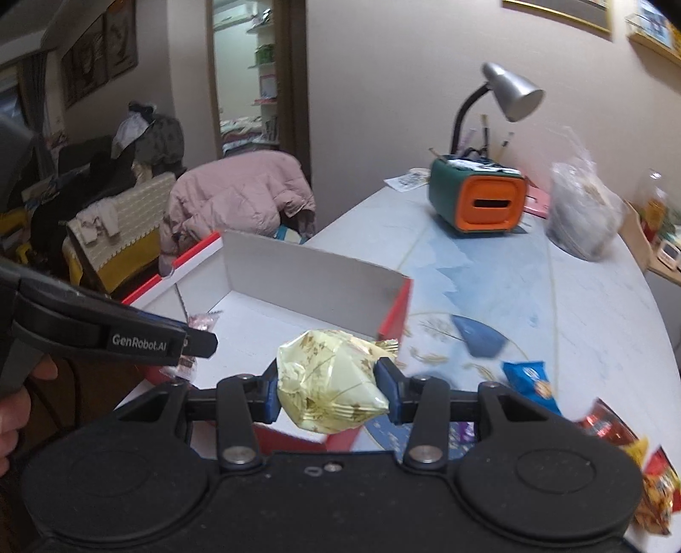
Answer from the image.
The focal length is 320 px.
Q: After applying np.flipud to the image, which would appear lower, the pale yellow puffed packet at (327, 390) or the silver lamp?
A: the silver lamp
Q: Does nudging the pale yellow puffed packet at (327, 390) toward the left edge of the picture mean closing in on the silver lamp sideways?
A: no
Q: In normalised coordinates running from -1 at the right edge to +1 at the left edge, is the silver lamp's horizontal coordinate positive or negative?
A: negative
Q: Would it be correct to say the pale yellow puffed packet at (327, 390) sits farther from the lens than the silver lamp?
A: no
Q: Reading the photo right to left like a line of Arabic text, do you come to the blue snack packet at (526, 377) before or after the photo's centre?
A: before
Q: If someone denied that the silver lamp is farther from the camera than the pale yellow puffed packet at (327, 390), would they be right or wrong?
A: wrong
